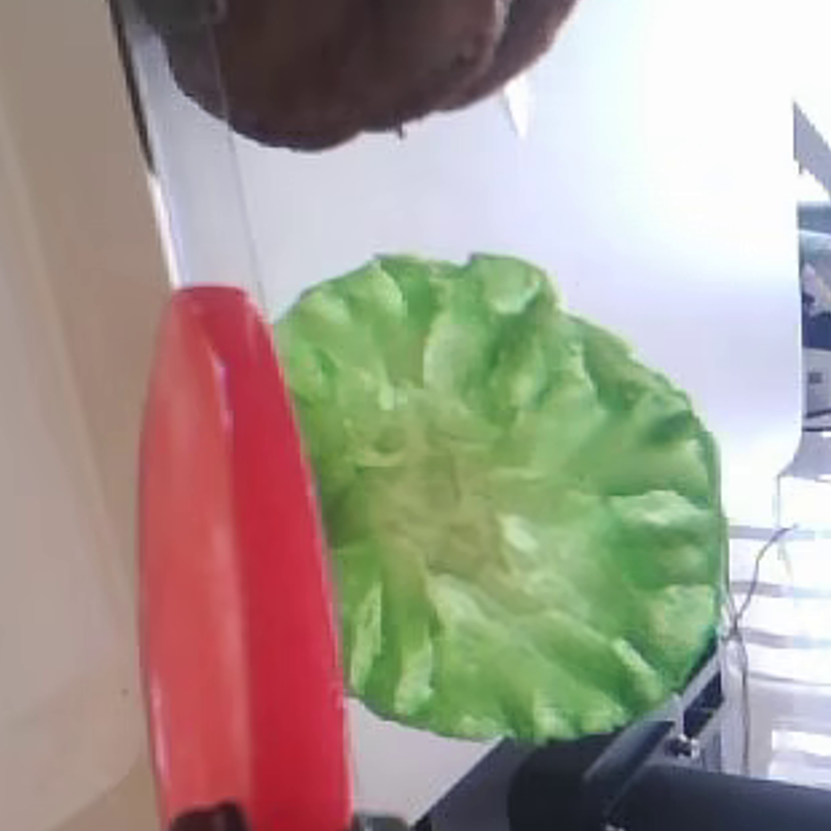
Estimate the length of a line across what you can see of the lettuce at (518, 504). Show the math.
True size ≈ 11.3 cm
Edge pixels: (469, 264), (567, 737)
Size in pixels = √((567 - 469)² + (737 - 264)²) = 483 px
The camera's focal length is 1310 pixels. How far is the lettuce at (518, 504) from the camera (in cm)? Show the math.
Depth = focal length · true size / size in pixels = 1310 · 11.3 / 483 = 30.6 cm
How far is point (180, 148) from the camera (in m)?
0.259
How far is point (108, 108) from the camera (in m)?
0.240
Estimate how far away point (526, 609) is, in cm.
30.0
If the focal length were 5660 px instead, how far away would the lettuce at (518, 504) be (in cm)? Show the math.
Depth = focal length · true size / size in pixels = 5660 · 11.3 / 483 = 132.4 cm
